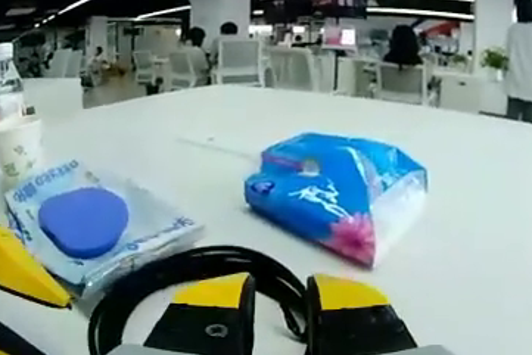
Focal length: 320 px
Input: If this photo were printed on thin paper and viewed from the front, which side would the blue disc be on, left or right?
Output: left
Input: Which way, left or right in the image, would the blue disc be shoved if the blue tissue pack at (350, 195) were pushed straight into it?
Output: left
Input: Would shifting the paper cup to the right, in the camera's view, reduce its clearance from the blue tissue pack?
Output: yes
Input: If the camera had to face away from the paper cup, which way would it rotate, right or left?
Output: right
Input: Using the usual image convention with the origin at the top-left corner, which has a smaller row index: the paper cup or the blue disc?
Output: the paper cup
